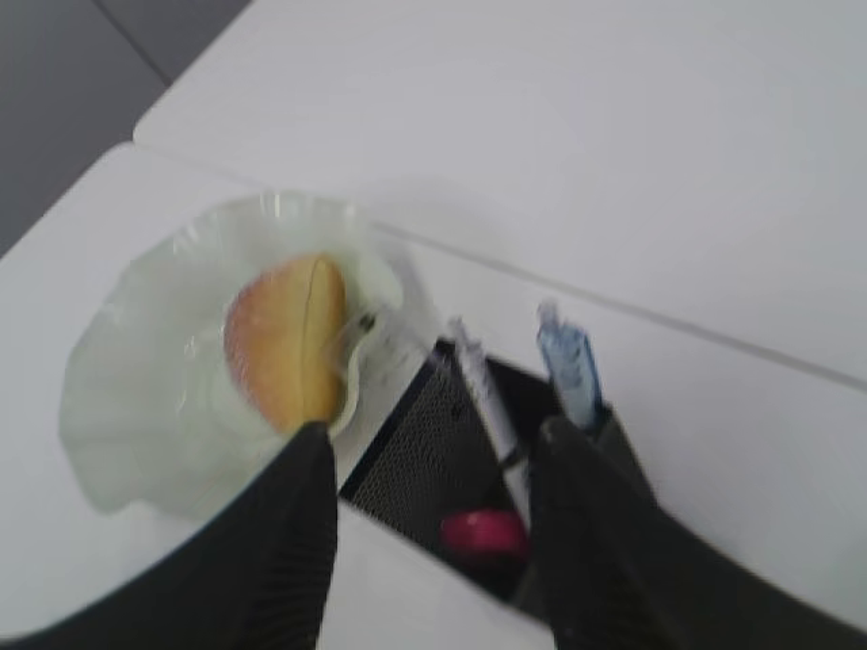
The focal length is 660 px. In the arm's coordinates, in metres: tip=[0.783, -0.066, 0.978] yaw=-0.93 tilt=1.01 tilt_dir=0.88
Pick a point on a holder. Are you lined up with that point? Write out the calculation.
Holder: pixel (447, 461)
Where the gripper would land if lowered vertically: (594, 581)
Offset right in the picture ≈ -0.047 m
Offset up in the picture ≈ 0.042 m
Picture right, in the arm's axes = (cos(yaw), sin(yaw)) = (cos(-0.93), sin(-0.93)) = (0.598, -0.802)
Picture up, in the arm's axes = (-sin(yaw), cos(yaw)) = (0.802, 0.598)
Move = offset right · picture right + offset up · picture up = -0.047 · (0.598, -0.802) + 0.042 · (0.802, 0.598) = (0.006, 0.063) m
Target = tip + move = (0.783, -0.066) + (0.006, 0.063) = (0.789, -0.003) m
Length of the move = √(0.006² + 0.063²) = 0.063 m
Lined up (within 0.02 m)? 0.063 ≥ 0.02, so no
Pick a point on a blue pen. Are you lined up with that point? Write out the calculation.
Blue pen: pixel (568, 363)
Where the gripper would land if lowered vertically: (594, 581)
Offset right in the picture ≈ 0.018 m (as if seen from straight overhead; perspective puts the point's pixel left of the landing spot)
Offset up in the picture ≈ 0.040 m
Picture right, in the arm's axes = (cos(yaw), sin(yaw)) = (cos(-0.93), sin(-0.93)) = (0.598, -0.802)
Picture up, in the arm's axes = (-sin(yaw), cos(yaw)) = (0.802, 0.598)
Move = offset right · picture right + offset up · picture up = 0.018 · (0.598, -0.802) + 0.040 · (0.802, 0.598) = (0.043, 0.009) m
Target = tip + move = (0.783, -0.066) + (0.043, 0.009) = (0.826, -0.057) m
Length of the move = √(0.043² + 0.009²) = 0.044 m
Lined up (within 0.02 m)? 0.044 ≥ 0.02, so no
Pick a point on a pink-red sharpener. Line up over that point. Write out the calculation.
Pink-red sharpener: pixel (487, 531)
Where the gripper would land if lowered vertically: (594, 581)
Offset right in the picture ≈ -0.034 m
Offset up in the picture ≈ 0.016 m
Picture right, in the arm's axes = (cos(yaw), sin(yaw)) = (cos(-0.93), sin(-0.93)) = (0.598, -0.802)
Picture up, in the arm's axes = (-sin(yaw), cos(yaw)) = (0.802, 0.598)
Move = offset right · picture right + offset up · picture up = -0.034 · (0.598, -0.802) + 0.016 · (0.802, 0.598) = (-0.007, 0.037) m
Target = tip + move = (0.783, -0.066) + (-0.007, 0.037) = (0.776, -0.029) m
Length of the move = √((-0.007)² + 0.037²) = 0.038 m
Already lined up (within 0.02 m)? 0.038 ≥ 0.02, so no
